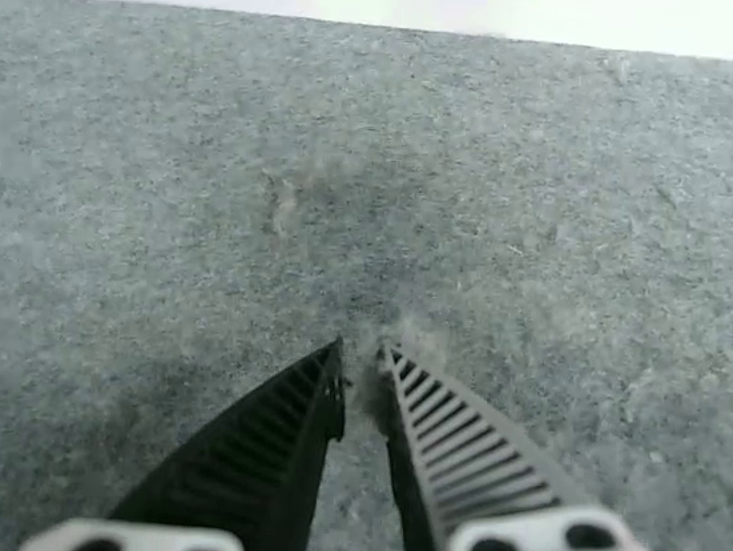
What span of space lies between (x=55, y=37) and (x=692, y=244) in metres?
0.426

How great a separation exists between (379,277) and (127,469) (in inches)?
5.24

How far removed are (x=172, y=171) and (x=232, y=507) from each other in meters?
0.280

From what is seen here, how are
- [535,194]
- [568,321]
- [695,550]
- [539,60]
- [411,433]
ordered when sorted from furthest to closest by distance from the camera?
[539,60] > [535,194] > [568,321] > [695,550] > [411,433]

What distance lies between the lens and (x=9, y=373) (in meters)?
0.252

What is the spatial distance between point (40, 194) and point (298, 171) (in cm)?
13.5

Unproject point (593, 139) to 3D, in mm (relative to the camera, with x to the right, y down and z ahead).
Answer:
(139, -83, 363)

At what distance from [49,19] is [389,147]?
0.906 ft

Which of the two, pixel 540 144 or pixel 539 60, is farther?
pixel 539 60

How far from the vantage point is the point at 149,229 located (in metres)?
0.305

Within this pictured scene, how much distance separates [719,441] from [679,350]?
0.043 meters

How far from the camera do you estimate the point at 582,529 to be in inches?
2.97

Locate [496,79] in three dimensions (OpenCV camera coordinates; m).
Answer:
(0.088, -0.133, 0.402)

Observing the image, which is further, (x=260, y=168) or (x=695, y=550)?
(x=260, y=168)

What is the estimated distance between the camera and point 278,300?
278 mm

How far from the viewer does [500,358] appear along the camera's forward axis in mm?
260

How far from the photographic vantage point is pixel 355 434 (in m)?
0.237

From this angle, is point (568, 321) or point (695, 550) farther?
point (568, 321)

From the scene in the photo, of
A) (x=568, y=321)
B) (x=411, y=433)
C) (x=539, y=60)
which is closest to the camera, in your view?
(x=411, y=433)

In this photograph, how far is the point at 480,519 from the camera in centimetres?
8.0

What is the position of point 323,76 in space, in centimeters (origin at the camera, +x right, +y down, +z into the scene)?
(-2.8, -13.3, 39.8)

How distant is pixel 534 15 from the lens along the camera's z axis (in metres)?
0.424

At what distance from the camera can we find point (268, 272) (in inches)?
11.37
